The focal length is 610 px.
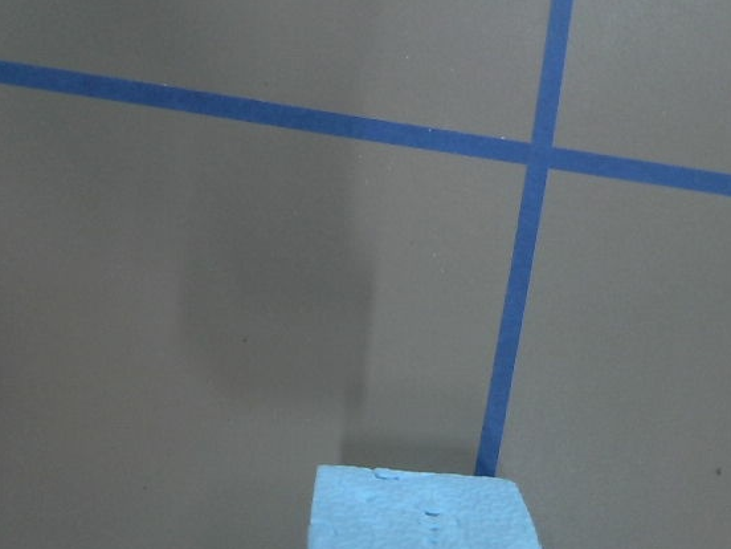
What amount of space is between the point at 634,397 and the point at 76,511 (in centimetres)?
26.9

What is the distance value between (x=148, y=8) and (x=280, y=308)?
0.144 m

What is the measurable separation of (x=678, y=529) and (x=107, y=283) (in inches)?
11.65

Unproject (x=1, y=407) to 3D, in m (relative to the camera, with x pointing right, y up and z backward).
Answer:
(-0.167, -0.061, -0.285)

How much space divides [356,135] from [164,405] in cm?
15.2

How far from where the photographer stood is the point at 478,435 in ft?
0.954

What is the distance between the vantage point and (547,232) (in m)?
0.283

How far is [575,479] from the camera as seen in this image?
0.294 meters

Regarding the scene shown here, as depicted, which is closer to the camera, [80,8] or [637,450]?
[80,8]

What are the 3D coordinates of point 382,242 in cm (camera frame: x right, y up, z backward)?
(0.8, 1.5, -28.2)

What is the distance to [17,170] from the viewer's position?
0.276 m

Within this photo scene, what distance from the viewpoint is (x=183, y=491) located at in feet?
0.953

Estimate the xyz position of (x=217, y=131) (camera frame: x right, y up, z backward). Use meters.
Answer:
(-0.066, 0.064, -0.277)

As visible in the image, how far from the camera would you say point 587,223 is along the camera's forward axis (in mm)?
283

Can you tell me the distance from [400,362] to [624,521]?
13.5cm

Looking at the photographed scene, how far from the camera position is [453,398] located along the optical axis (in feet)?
0.948

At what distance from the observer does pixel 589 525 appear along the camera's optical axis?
29.6 centimetres

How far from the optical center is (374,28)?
27.4 cm
